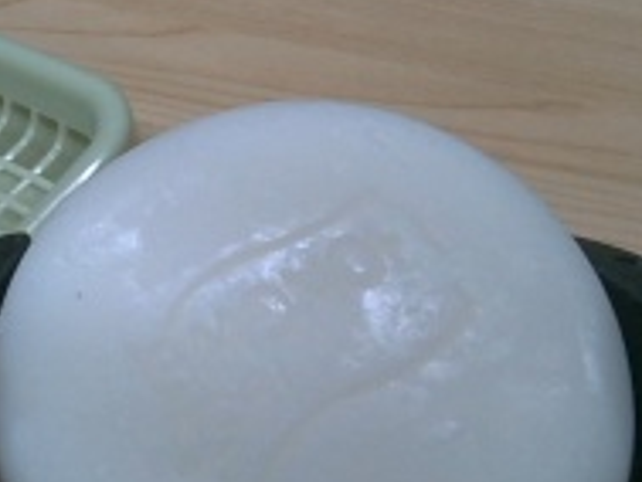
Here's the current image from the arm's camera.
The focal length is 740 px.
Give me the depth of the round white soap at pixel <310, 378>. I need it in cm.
roughly 6.7 centimetres
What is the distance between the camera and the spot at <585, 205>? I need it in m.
roughly 0.191 metres
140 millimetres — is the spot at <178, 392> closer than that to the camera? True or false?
true
